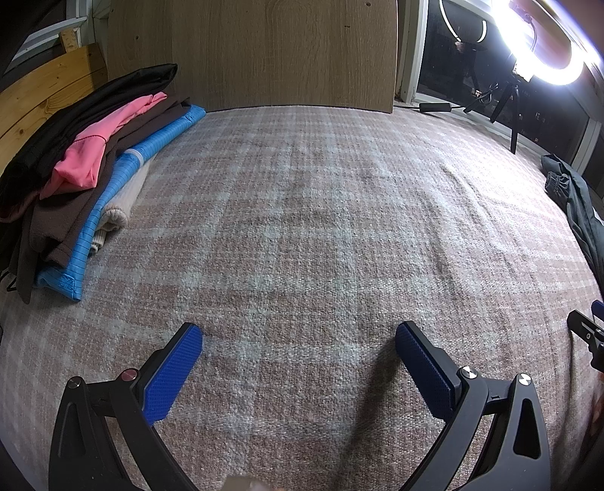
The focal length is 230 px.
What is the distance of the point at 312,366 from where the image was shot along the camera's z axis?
0.098 m

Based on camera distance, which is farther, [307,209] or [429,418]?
[307,209]

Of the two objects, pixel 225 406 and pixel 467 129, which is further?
pixel 467 129

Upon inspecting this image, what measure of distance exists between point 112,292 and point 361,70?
389mm

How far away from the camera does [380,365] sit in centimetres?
9.5

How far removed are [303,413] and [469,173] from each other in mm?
275

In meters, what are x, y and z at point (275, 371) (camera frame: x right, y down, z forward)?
(-0.011, 0.053, 0.096)

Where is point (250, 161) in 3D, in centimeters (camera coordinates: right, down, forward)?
(-4.3, -8.3, 19.1)

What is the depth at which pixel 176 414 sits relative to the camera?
0.078 meters

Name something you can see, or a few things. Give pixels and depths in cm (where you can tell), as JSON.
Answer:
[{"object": "pink plaid blanket", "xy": [302, 227], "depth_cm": 14.5}, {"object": "wooden board", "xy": [257, 53]}, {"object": "ring light", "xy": [544, 49]}, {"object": "wooden rail", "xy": [34, 94]}]

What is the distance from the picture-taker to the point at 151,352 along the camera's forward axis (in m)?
0.095

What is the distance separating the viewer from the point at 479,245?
0.449 feet

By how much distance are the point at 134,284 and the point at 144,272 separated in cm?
1.1

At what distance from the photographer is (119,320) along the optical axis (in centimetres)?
10.4

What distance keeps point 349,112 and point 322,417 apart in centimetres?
33.8

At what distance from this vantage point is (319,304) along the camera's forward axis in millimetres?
115

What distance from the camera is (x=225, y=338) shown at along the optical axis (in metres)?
0.104

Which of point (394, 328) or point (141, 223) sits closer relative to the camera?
point (394, 328)
